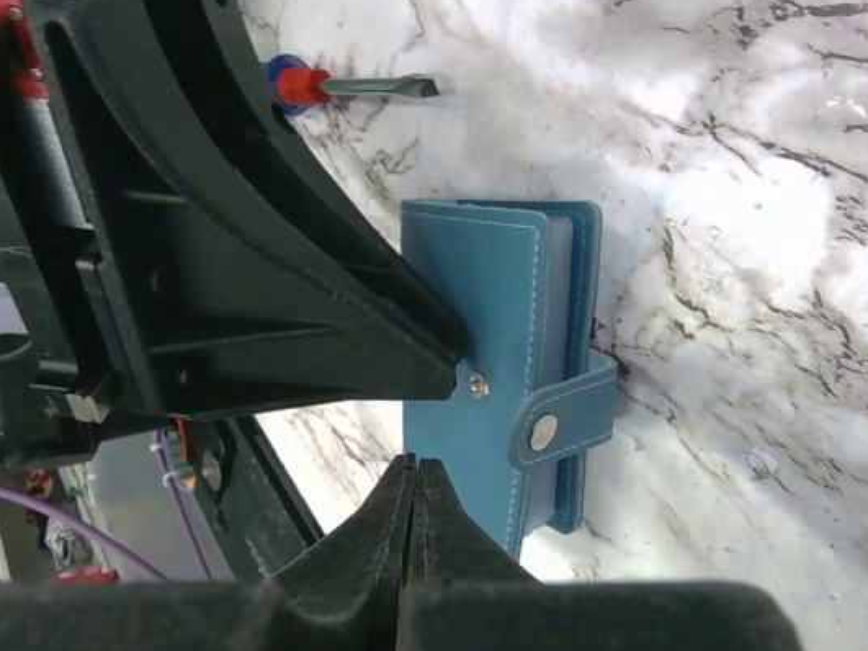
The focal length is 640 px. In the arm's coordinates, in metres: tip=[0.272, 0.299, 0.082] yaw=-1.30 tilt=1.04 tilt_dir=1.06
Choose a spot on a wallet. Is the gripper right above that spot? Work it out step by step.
Wallet: at (527, 411)
Where the gripper would land: (497, 449)
Offset right in the image ≈ 0.008 m
Offset up in the image ≈ 0.011 m
Image right, in the arm's axes = (cos(yaw), sin(yaw)) = (cos(-1.30), sin(-1.30)) = (0.267, -0.964)
Image up, in the arm's axes = (-sin(yaw), cos(yaw)) = (0.964, 0.267)
Move = offset right × image right + offset up × image up = 0.008 × (0.267, -0.964) + 0.011 × (0.964, 0.267) = (0.013, -0.005) m
Goal = tip + move = (0.272, 0.299) + (0.013, -0.005) = (0.285, 0.294) m
Length of the move = √(0.013² + (-0.005)²) = 0.014 m
Lined up (within 0.02 m)? 0.014 < 0.02, so yes
